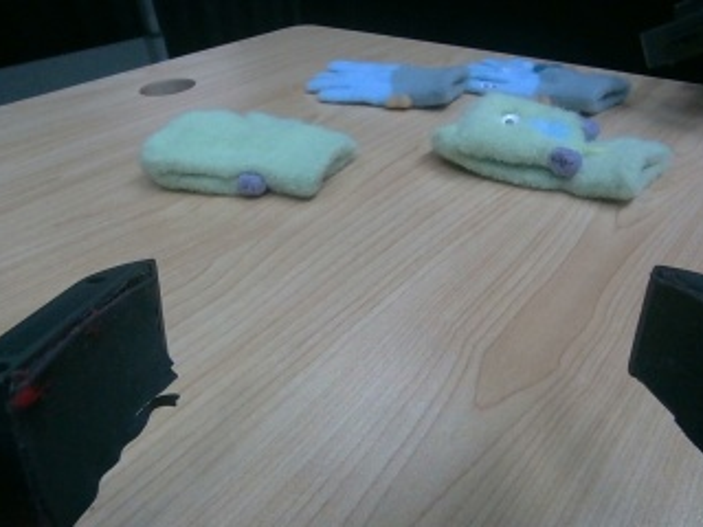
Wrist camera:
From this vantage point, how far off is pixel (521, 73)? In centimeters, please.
about 37.0cm
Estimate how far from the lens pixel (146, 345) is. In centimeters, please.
about 8.4cm
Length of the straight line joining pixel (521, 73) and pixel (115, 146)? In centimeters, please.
about 30.7cm
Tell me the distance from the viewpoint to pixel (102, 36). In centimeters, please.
about 166.4cm
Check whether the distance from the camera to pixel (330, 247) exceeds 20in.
nope
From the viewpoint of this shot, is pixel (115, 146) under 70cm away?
yep
